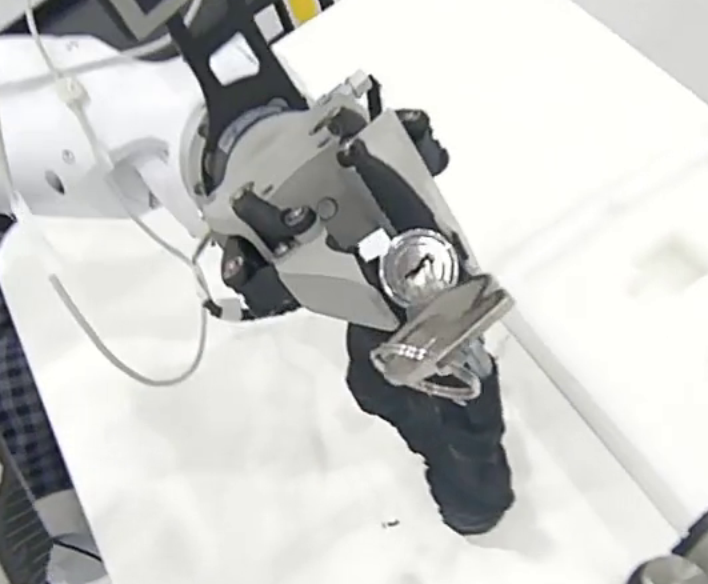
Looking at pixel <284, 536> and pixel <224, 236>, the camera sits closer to pixel <224, 236>.
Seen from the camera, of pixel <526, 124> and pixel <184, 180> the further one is pixel <526, 124>.
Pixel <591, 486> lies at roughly 41.4 centimeters from the camera.
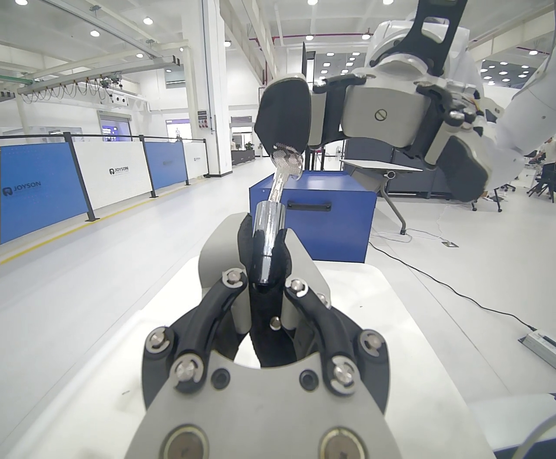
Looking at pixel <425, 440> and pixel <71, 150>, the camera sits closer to pixel <425, 440>.
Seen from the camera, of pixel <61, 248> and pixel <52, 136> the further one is pixel <52, 136>.
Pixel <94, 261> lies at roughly 184.2 centimeters from the camera.
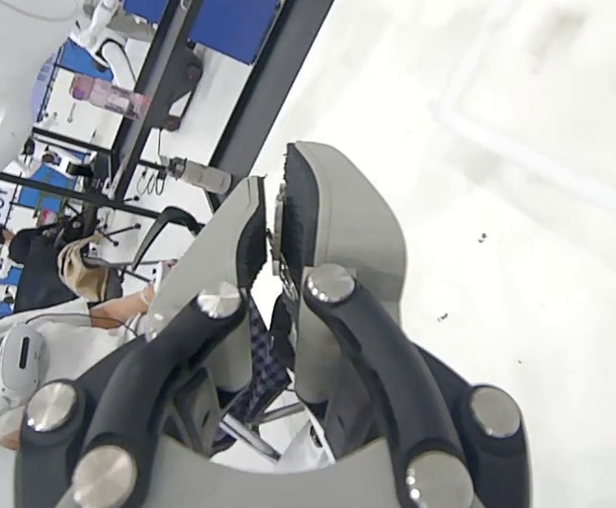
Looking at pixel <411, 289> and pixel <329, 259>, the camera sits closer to pixel <329, 259>.
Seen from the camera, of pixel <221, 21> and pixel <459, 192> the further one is pixel <221, 21>.
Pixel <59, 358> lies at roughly 92.5 centimeters from the camera.
